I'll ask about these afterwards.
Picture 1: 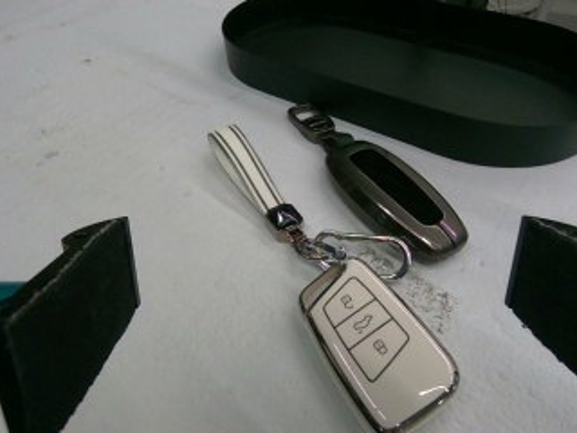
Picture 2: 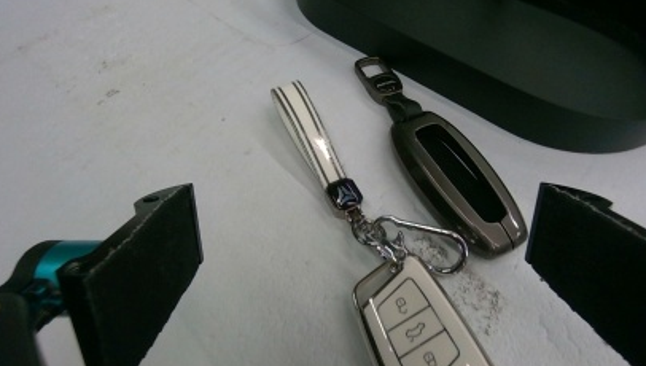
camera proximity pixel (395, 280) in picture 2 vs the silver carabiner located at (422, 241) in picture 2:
pixel (395, 280) in picture 2
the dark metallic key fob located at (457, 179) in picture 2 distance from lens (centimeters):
17.1
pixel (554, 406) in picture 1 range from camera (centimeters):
14.5
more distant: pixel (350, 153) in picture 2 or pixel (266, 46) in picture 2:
pixel (266, 46) in picture 2
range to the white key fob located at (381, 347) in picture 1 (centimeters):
14.3
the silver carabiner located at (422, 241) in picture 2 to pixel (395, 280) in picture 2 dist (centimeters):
3.6
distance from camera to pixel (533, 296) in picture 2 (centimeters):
15.6
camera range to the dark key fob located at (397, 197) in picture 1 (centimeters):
20.1
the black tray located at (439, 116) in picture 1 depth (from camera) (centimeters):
22.8
